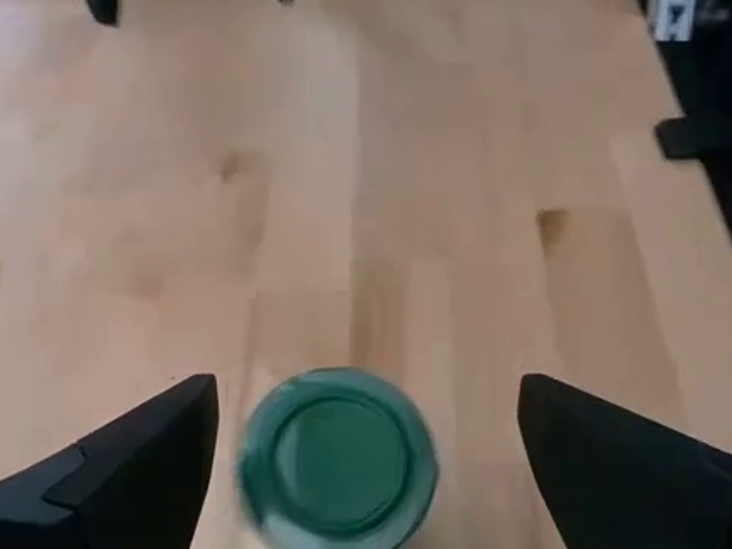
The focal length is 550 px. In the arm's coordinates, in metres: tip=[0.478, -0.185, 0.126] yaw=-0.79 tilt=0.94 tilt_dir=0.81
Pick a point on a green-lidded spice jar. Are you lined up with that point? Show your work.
Green-lidded spice jar: pixel (336, 461)
Spot straight below the gripper: (363, 435)
Error right in the picture ≈ -0.006 m
Error up in the picture ≈ -0.006 m
Picture right, in the arm's axes = (cos(yaw), sin(yaw)) = (cos(-0.79), sin(-0.79)) = (0.704, -0.710)
Picture up, in the arm's axes = (-sin(yaw), cos(yaw)) = (0.710, 0.704)
Move = error right × picture right + error up × picture up = -0.006 × (0.704, -0.710) + (-0.006) × (0.710, 0.704) = (-0.008, 0.000) m
New position = tip + move = (0.478, -0.185) + (-0.008, 0.000) = (0.470, -0.185) m
Distance to move = √((-0.008)² + 0.000²) = 0.008 m
Lined up (within 0.02 m)? 0.008 < 0.02, so yes
